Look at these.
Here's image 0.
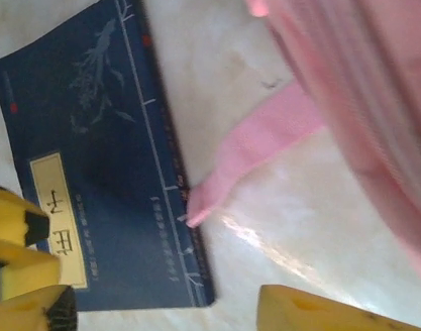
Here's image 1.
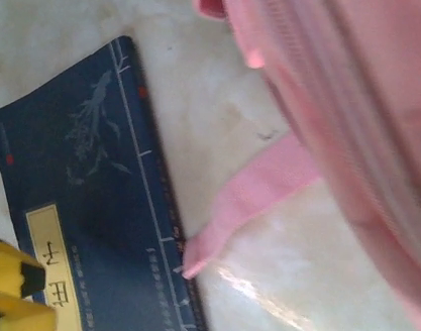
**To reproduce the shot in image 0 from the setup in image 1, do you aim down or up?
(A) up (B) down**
B

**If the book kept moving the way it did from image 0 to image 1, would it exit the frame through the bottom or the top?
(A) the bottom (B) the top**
A

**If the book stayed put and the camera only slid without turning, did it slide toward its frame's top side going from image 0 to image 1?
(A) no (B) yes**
B

